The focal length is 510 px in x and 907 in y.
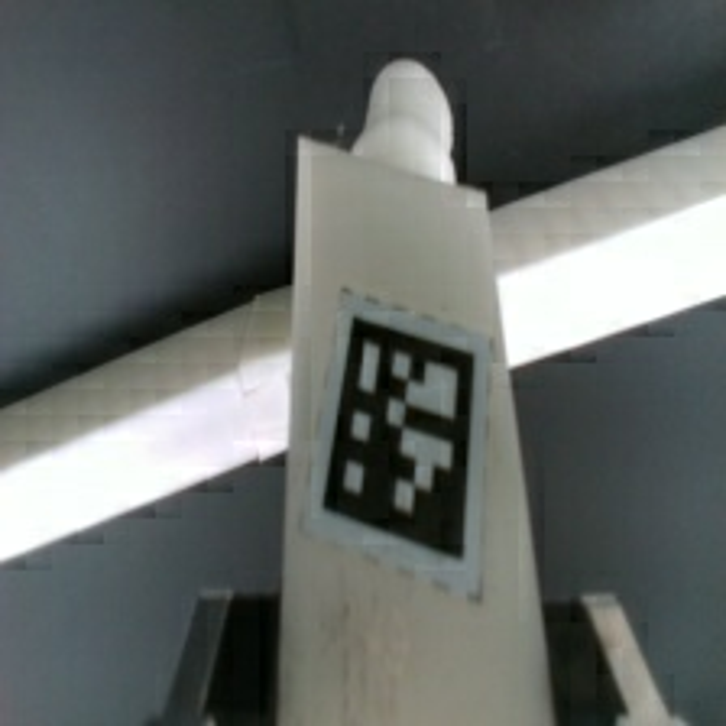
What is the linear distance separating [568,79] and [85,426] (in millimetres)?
179

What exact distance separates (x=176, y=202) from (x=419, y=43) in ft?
0.298

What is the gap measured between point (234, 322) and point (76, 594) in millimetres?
115

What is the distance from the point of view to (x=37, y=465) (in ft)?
0.578

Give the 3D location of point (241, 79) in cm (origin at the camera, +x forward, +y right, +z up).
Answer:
(17.2, -4.3, 5.2)

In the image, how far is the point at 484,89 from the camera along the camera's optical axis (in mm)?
175

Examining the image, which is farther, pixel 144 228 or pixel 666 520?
pixel 666 520

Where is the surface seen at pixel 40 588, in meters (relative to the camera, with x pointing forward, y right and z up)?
(0.230, -0.147, -0.058)

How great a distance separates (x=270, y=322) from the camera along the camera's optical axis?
0.180 meters

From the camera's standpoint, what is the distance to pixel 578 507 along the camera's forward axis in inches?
8.96

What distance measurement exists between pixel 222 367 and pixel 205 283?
0.094 feet

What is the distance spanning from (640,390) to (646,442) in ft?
0.053

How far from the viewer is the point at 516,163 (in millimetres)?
183

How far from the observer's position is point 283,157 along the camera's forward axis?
0.590 feet

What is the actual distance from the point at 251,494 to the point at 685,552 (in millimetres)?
198

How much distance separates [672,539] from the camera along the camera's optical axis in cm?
23.5

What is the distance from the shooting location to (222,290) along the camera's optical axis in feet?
0.634

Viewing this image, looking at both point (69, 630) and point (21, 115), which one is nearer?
point (21, 115)

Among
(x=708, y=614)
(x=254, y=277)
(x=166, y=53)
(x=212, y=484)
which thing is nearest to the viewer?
(x=166, y=53)

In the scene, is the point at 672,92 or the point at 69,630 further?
the point at 69,630

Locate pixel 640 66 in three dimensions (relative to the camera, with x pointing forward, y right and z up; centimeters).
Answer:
(17.5, 9.2, 5.6)

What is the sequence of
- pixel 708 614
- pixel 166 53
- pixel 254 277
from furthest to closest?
pixel 708 614
pixel 254 277
pixel 166 53

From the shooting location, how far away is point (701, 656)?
0.843 ft
